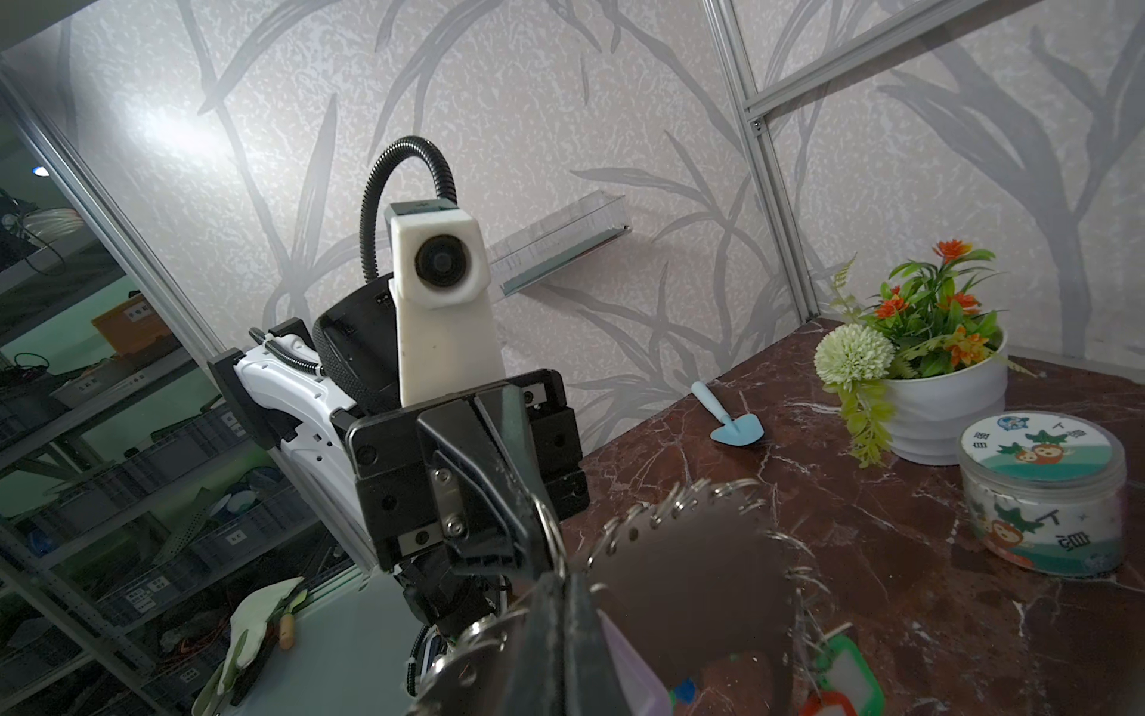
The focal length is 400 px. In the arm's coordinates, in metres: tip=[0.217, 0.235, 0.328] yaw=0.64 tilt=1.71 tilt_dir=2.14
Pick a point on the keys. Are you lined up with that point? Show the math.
Keys: pixel (634, 679)
Spot straight below the gripper: below the image
Error right in the image ≈ 0.015 m
Error up in the image ≈ -0.022 m (measured in the arm's xy plane; from this camera angle, the point appears above the landing spot)
Image right, in the arm's axes = (cos(yaw), sin(yaw)) = (cos(0.64), sin(0.64)) = (0.802, 0.597)
Image up, in the arm's axes = (-sin(yaw), cos(yaw)) = (-0.597, 0.802)
Move = error right × image right + error up × image up = 0.015 × (0.802, 0.597) + (-0.022) × (-0.597, 0.802) = (0.025, -0.009) m
Goal = tip + move = (0.217, 0.235) + (0.025, -0.009) = (0.242, 0.226) m
Distance to move = √(0.025² + (-0.009)²) = 0.027 m
Lined up (within 0.02 m)? 0.027 ≥ 0.02, so no
